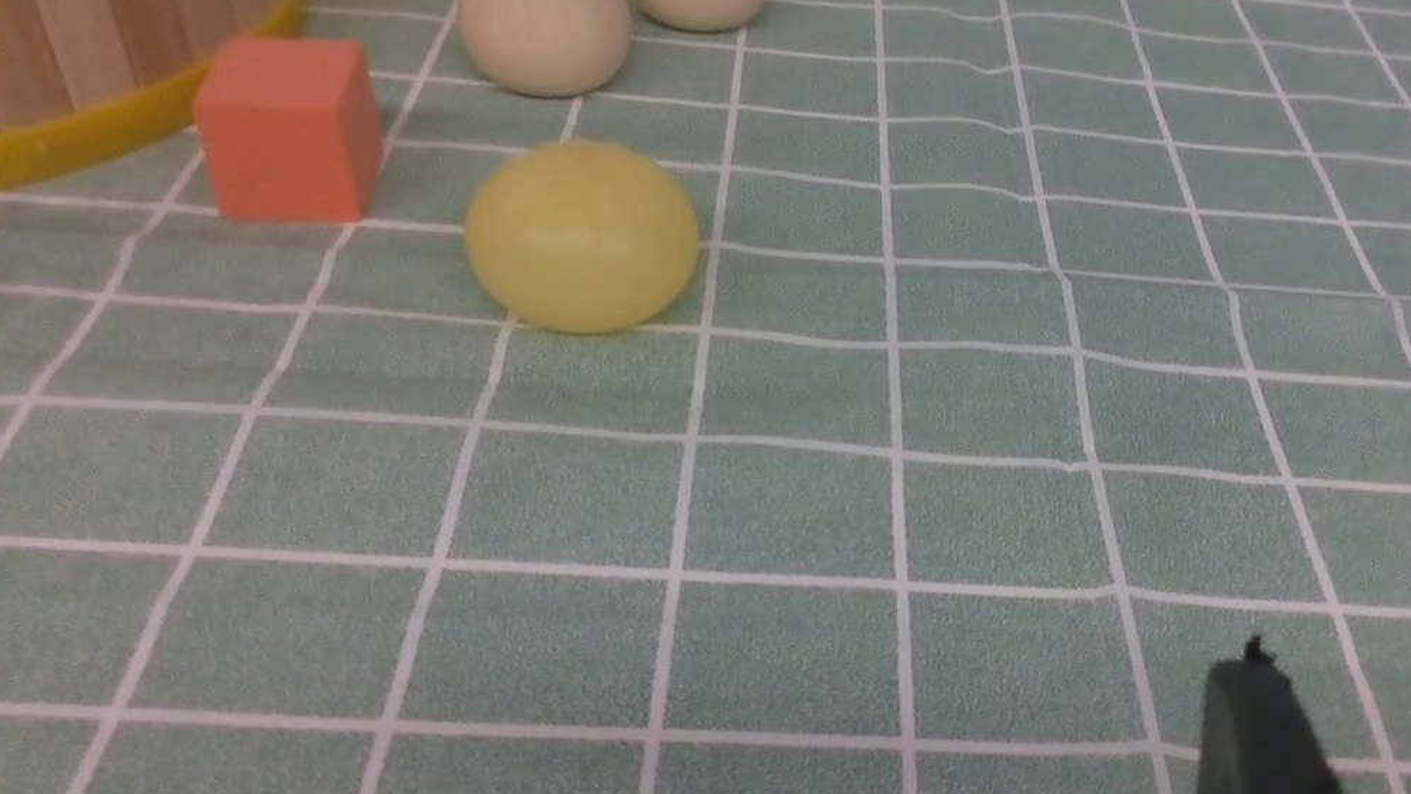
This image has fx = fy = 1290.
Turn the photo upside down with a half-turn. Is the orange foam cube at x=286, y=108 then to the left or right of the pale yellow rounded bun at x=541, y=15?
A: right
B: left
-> A
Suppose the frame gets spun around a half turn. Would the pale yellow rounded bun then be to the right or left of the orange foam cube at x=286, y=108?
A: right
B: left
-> B
